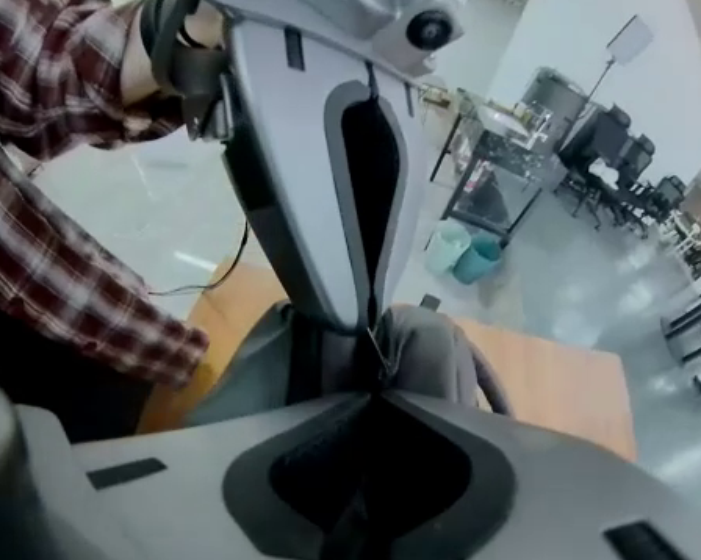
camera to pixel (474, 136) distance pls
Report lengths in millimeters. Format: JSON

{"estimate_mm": 1010}

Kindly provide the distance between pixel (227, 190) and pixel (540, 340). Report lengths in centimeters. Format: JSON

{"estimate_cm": 217.5}

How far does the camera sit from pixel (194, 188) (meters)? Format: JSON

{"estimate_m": 1.783}

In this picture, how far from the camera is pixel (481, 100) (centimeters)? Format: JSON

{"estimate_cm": 138.5}

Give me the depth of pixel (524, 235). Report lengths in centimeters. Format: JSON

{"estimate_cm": 155.0}

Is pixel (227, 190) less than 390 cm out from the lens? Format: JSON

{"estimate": true}

